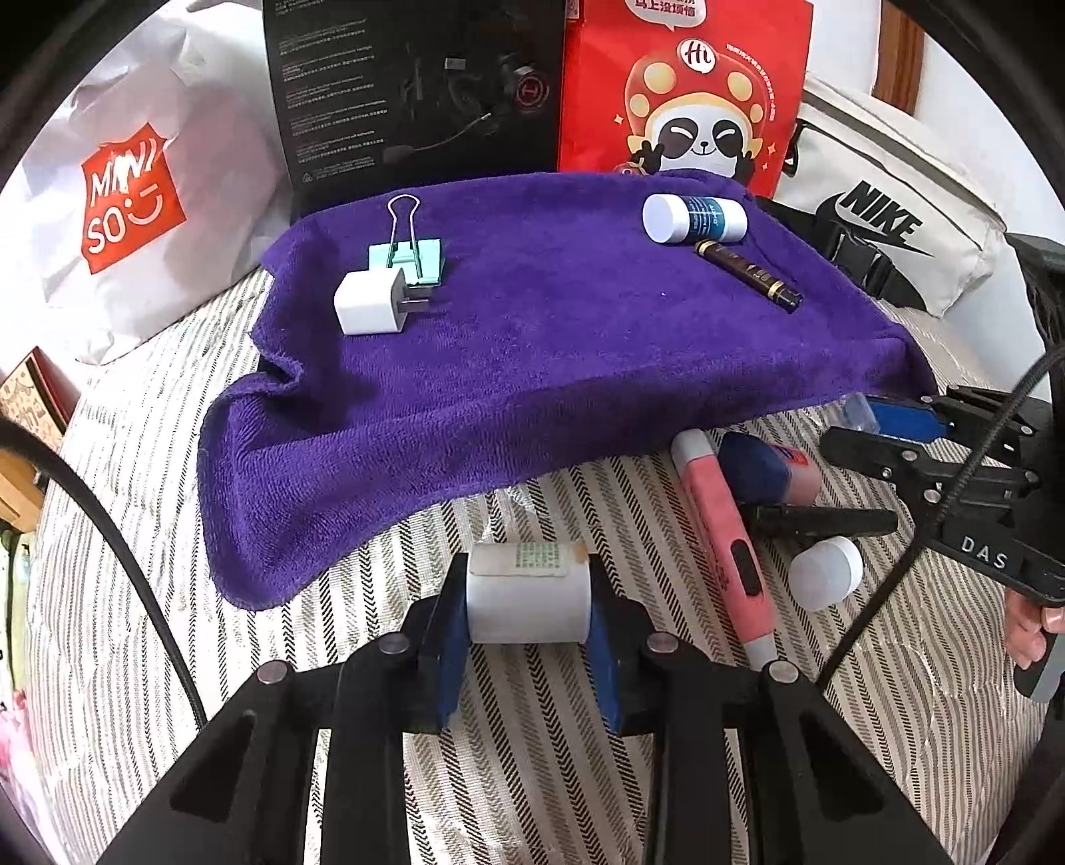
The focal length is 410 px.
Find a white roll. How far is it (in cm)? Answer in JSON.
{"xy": [526, 593], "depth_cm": 9.8}
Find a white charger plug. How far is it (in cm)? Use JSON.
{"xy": [371, 301], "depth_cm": 16.1}
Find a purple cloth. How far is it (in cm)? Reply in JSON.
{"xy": [567, 341], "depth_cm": 17.9}
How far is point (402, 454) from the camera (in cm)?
11.4
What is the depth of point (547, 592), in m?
0.097
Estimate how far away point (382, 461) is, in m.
0.112
